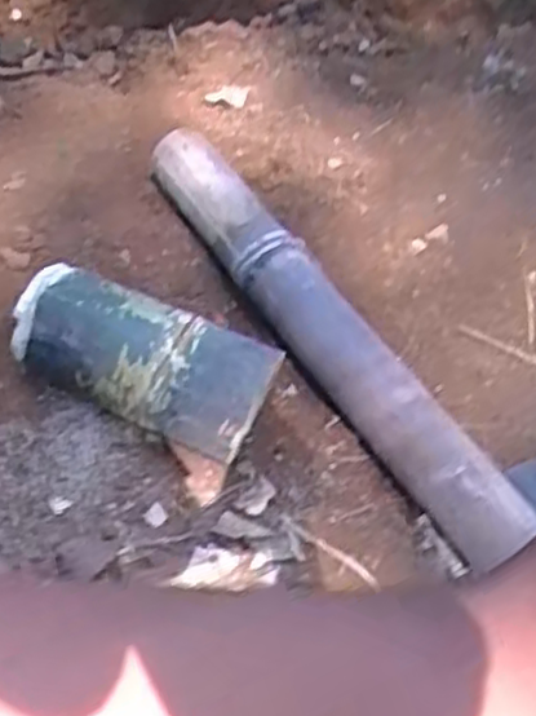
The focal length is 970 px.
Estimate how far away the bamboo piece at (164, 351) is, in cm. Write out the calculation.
Edge pixels: (14, 306), (259, 411)
True span ≈ 22.5 cm
Span in pixels = √((259 - 14)² + (411 - 306)²) = 267 px
Distance from the camera = focal length × true span / span in pixels = 970 × 22.5 / 267 = 81.7 cm
